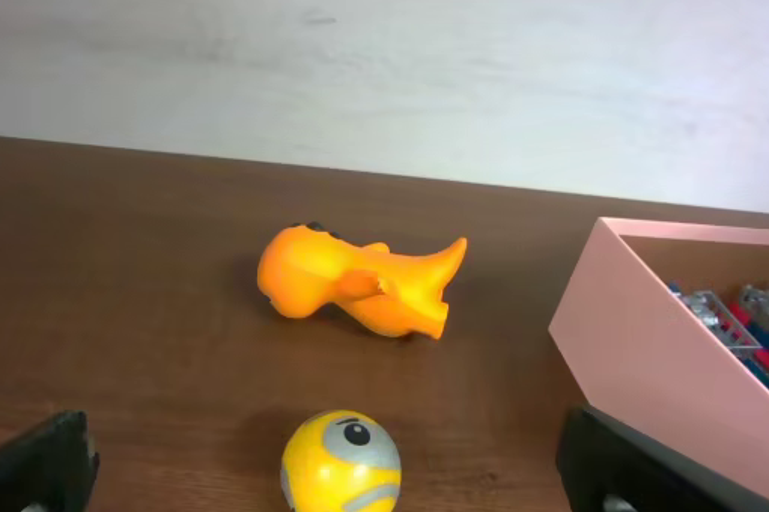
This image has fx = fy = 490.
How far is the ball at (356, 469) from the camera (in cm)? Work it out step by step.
Real size ≈ 5.6 cm
Opposite edges: (282, 469), (401, 469)
Apparent size = 401 - 282 = 119 px
Distance from the camera = focal length × real size / apparent size = 490 × 5.6 / 119 = 23.1 cm
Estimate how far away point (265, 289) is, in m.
0.35
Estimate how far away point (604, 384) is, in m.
0.31
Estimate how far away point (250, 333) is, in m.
0.35
